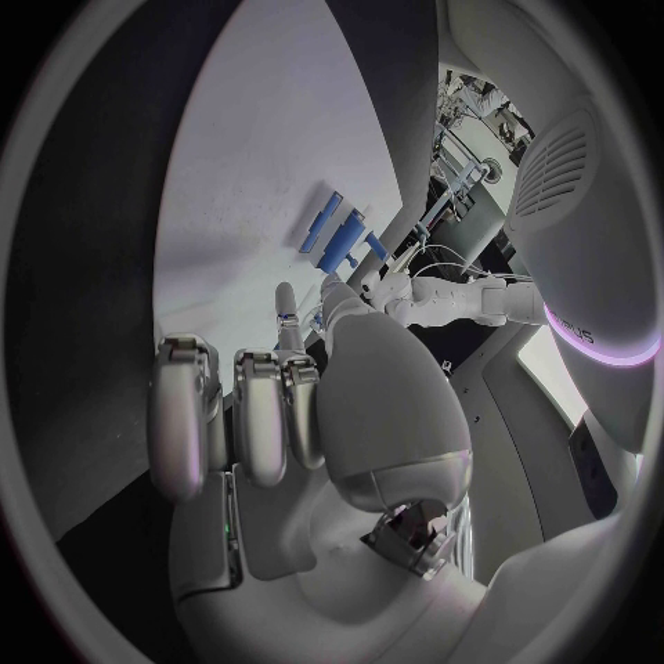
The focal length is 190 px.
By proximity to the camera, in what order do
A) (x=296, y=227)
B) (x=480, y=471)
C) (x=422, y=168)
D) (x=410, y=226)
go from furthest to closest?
(x=480, y=471)
(x=410, y=226)
(x=422, y=168)
(x=296, y=227)

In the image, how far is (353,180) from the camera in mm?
164

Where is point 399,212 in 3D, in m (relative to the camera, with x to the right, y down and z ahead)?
(0.160, -0.213, 0.364)

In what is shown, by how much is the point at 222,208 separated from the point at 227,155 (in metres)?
0.026

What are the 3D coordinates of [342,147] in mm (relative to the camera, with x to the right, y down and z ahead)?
(12, -118, 120)

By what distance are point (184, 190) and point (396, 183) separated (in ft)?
0.924

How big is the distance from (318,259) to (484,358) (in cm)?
317.8

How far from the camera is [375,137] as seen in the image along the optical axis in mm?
135

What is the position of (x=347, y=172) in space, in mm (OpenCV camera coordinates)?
(19, -119, 148)

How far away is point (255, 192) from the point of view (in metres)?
0.098

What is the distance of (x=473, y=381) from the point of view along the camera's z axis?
220.1cm

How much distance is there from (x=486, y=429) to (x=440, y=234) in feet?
5.835

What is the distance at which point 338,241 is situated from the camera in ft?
0.596

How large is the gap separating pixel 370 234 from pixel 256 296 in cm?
20.0

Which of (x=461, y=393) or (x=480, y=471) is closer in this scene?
(x=480, y=471)

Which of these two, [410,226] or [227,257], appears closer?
[227,257]

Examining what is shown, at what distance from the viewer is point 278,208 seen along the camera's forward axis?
0.123 meters

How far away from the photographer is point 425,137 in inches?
7.71

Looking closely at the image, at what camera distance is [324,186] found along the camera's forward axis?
14.0cm

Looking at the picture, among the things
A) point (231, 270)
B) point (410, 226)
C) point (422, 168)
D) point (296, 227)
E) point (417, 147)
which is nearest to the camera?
point (231, 270)

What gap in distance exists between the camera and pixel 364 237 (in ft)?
0.939

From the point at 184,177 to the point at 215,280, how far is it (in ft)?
0.230

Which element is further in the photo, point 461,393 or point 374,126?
point 461,393
